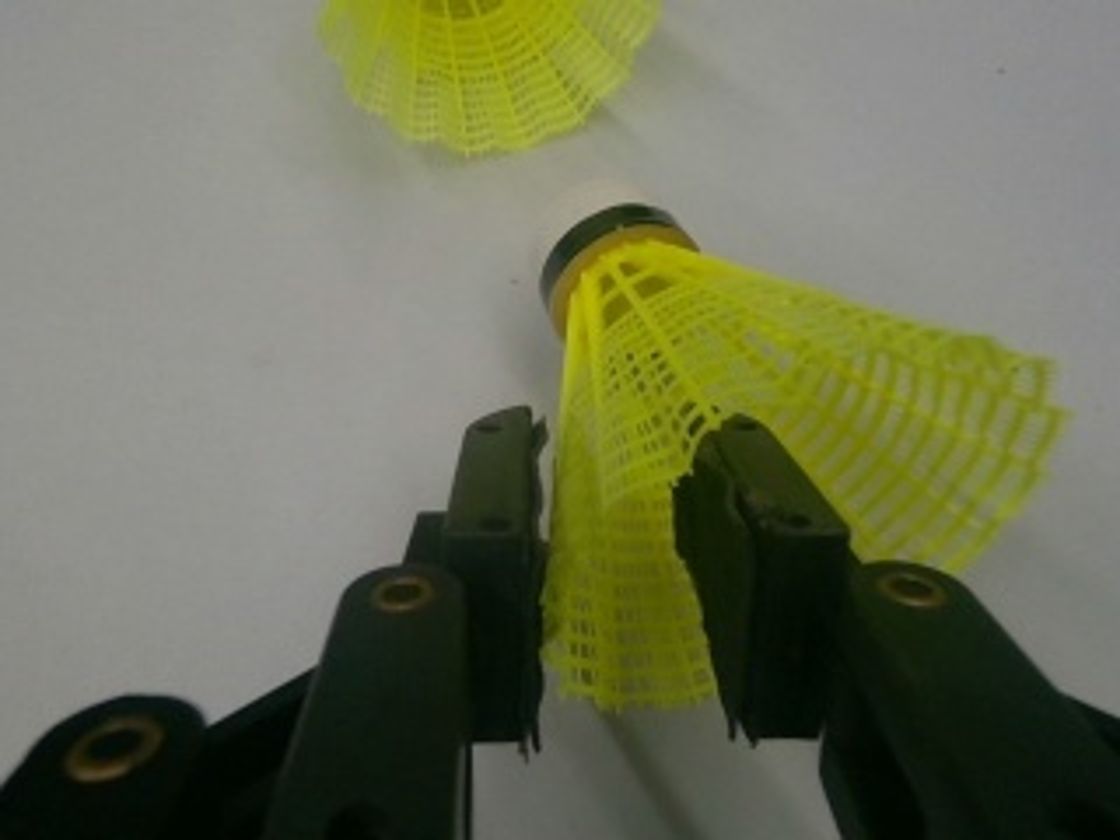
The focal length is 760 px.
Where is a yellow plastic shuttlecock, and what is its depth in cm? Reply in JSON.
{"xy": [488, 75], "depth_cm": 16.6}
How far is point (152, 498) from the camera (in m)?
0.13
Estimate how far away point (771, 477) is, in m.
0.08
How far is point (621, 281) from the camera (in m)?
0.11
